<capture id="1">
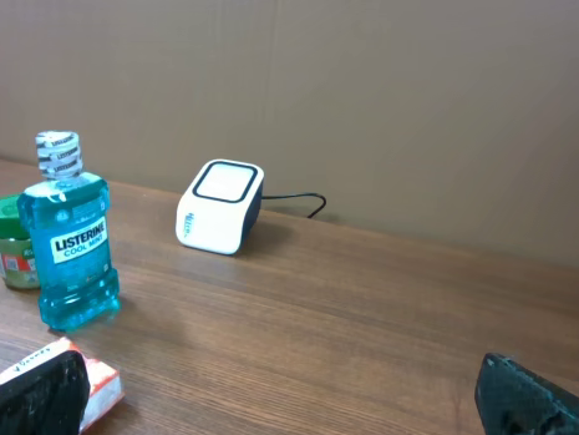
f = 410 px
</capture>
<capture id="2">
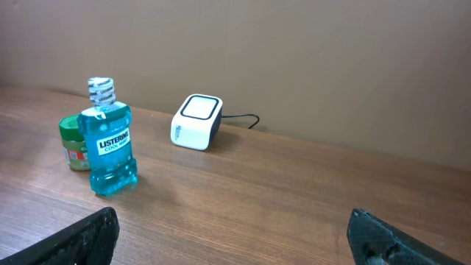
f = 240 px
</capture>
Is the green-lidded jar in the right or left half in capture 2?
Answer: left
